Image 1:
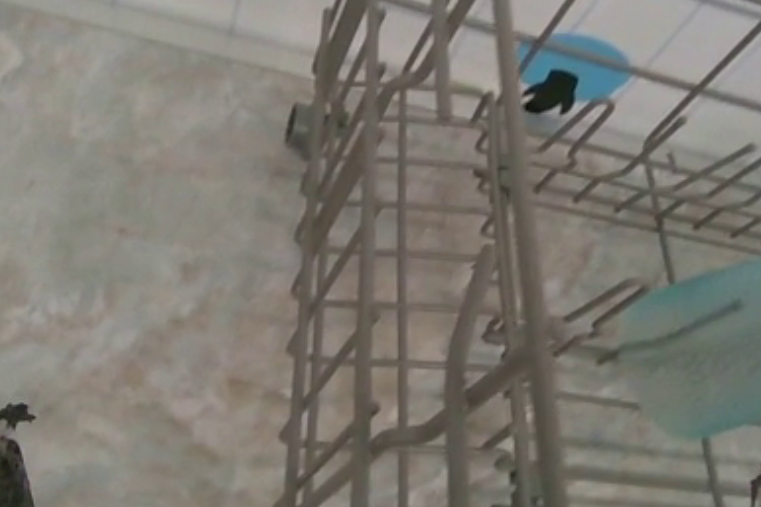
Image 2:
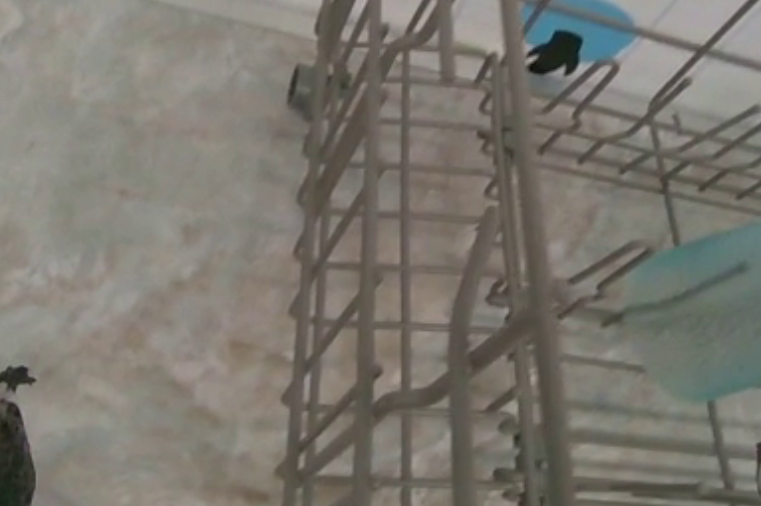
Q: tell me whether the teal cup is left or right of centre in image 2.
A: right
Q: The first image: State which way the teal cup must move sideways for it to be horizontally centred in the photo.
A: left
